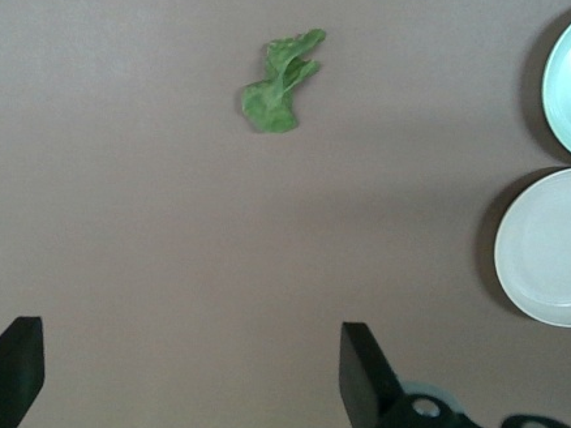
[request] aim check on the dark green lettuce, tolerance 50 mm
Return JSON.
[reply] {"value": false}
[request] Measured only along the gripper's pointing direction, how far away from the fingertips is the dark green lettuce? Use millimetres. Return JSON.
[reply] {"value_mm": 413}
